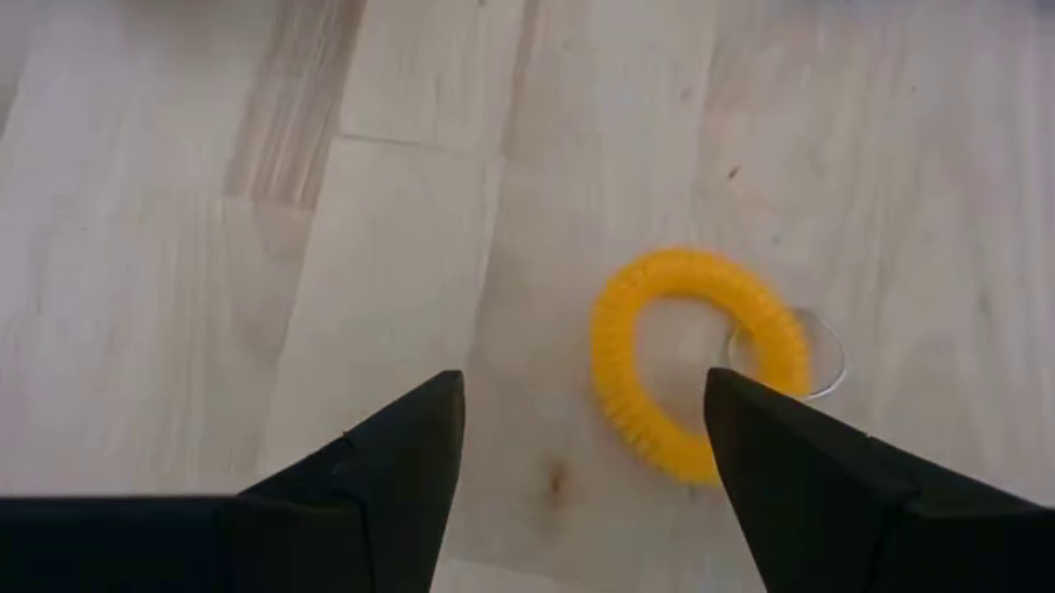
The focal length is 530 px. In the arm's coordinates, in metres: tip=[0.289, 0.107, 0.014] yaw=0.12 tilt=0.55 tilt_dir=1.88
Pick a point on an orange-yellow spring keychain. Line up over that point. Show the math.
Orange-yellow spring keychain: pixel (679, 361)
Where the gripper would land: (582, 390)
Offset right in the picture ≈ 0.023 m
Offset up in the picture ≈ 0.007 m
Picture right, in the arm's axes = (cos(yaw), sin(yaw)) = (cos(0.12), sin(0.12)) = (0.993, 0.120)
Picture up, in the arm's axes = (-sin(yaw), cos(yaw)) = (-0.120, 0.993)
Move = offset right × picture right + offset up × picture up = 0.023 × (0.993, 0.120) + 0.007 × (-0.120, 0.993) = (0.022, 0.010) m
New position = tip + move = (0.289, 0.107) + (0.022, 0.010) = (0.311, 0.117) m
Distance to move = √(0.022² + 0.010²) = 0.024 m
Lined up to begin with (within 0.02 m)? 0.024 ≥ 0.02, so no
